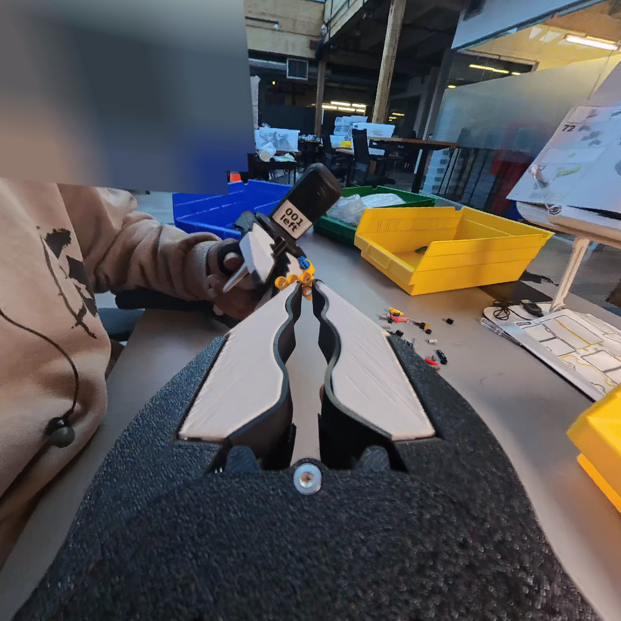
**Question:** Which is the more faraway one, point [111, 317] or point [559, 512]? Use a full sentence.
**Answer:** Of the two, point [111, 317] and point [559, 512], the farther is point [111, 317].

**Question:** Which is the more faraway one, point [590, 332] or point [584, 262]? Use a full sentence.
**Answer:** Of the two, point [590, 332] and point [584, 262], the farther is point [584, 262].

**Question:** Which is the more faraway one, point [574, 141] or point [59, 466]? Use a full sentence.
**Answer:** Of the two, point [574, 141] and point [59, 466], the farther is point [574, 141].

